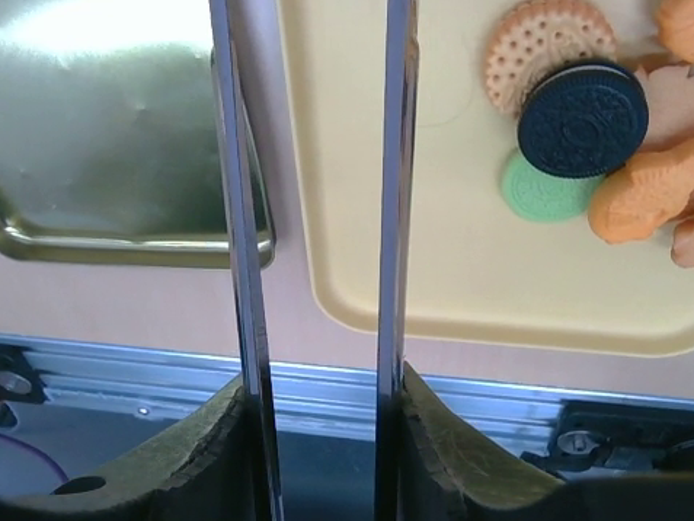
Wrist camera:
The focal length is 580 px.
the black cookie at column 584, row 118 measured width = 1.8 inches
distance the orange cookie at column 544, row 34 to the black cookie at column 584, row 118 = 1.3 inches
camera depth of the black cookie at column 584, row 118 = 8.3 inches
